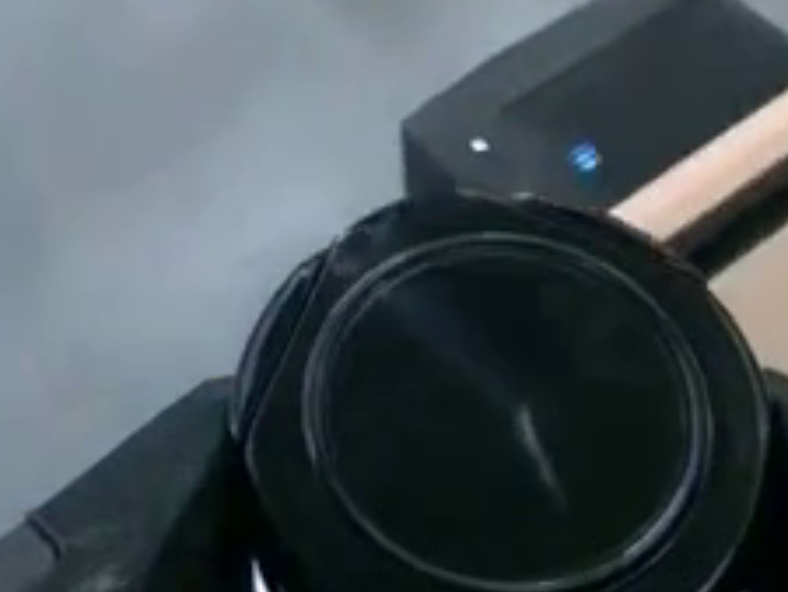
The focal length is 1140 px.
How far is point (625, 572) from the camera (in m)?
0.09
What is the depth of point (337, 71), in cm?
140.6
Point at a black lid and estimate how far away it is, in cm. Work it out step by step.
Pixel: (499, 411)
Edge pixels: (240, 400), (757, 491)
Span in the image = sqrt((757 - 240)^2 + (491 - 400)^2) = 525 px
True span ≈ 4.2 cm
Distance from the camera = focal length * true span / span in the image = 1140 * 4.2 / 525 = 9.1 cm
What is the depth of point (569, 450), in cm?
9.1
